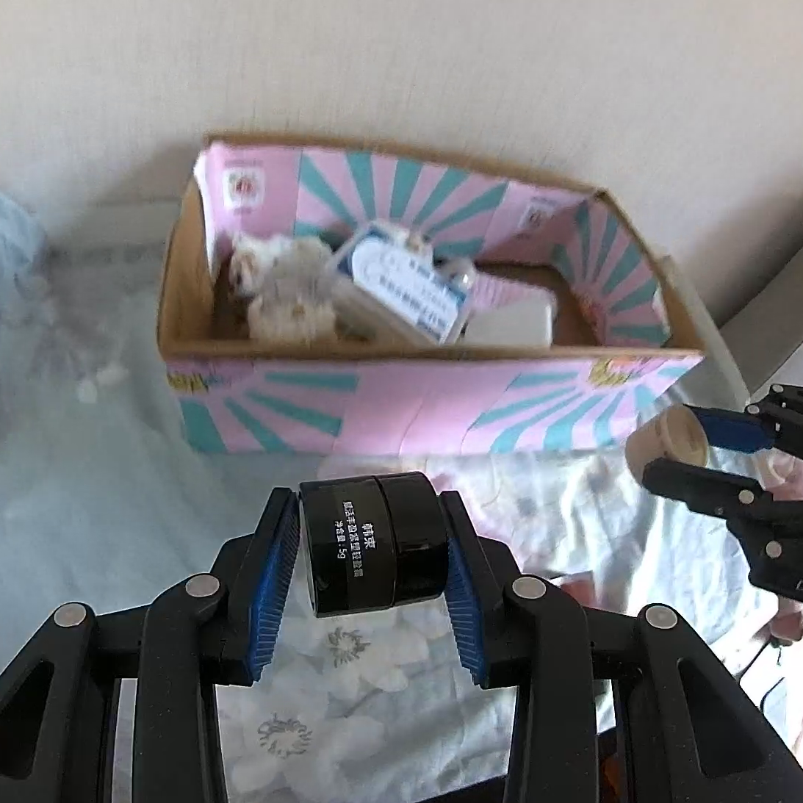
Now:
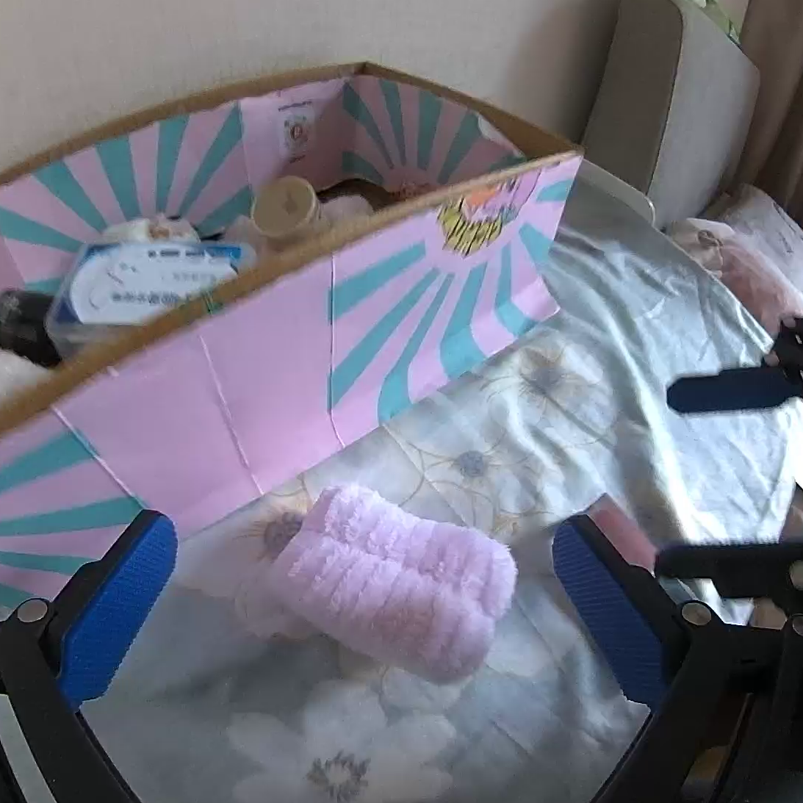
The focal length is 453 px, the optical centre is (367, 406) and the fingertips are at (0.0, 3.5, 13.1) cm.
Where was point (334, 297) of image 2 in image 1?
[516, 379]
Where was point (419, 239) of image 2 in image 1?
[576, 370]
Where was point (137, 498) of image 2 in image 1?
[342, 421]
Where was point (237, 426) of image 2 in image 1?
[422, 413]
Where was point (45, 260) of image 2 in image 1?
[318, 213]
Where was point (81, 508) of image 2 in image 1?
[312, 411]
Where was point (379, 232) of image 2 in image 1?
[558, 359]
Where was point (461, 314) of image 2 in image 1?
[573, 415]
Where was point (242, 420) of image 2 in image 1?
[427, 411]
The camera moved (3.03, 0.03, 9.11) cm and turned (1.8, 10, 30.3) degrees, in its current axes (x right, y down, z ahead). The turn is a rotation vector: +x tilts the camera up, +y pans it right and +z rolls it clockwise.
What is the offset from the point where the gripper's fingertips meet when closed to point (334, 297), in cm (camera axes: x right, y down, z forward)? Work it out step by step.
In image 1: (516, 379)
Lens distortion: too large to triangulate
Depth ≈ 12.9 cm
Right of the camera = (x - centre x) × depth / focal length = (334 - 367) × 12.9 / 453 = -0.9 cm
Down from the camera = (y - centre y) × depth / focal length = (297 - 406) × 12.9 / 453 = -3.1 cm
Offset = (right, down, depth) - fingertips = (-0.9, -3.1, 12.9) - (0.0, 3.5, 13.1) = (-0.9, -6.6, -0.2) cm
Between the fingers? no
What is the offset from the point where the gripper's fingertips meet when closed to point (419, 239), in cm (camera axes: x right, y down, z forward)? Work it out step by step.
In image 1: (576, 370)
Lens distortion: too large to triangulate
Depth ≈ 13.6 cm
Right of the camera ≈ 1.7 cm
Down from the camera ≈ -5.3 cm
Offset = (right, down, depth) - fingertips = (1.7, -5.3, 13.6) - (0.0, 3.5, 13.1) = (1.7, -8.8, 0.5) cm
Between the fingers? no
